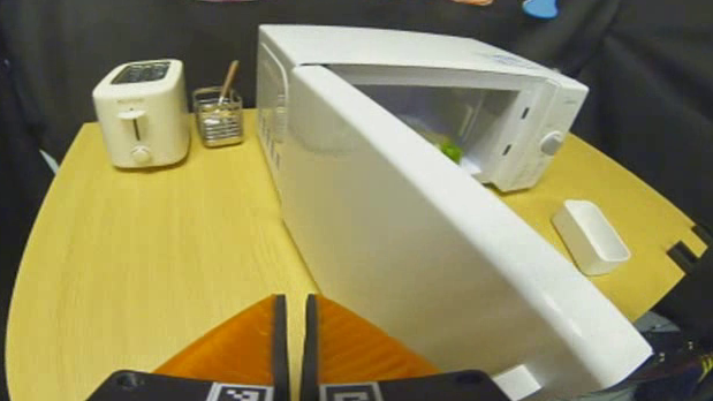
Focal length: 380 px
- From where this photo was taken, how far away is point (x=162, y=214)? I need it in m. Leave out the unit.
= 0.432
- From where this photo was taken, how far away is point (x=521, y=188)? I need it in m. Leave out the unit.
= 0.566
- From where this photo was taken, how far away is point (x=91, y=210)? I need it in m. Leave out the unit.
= 0.405
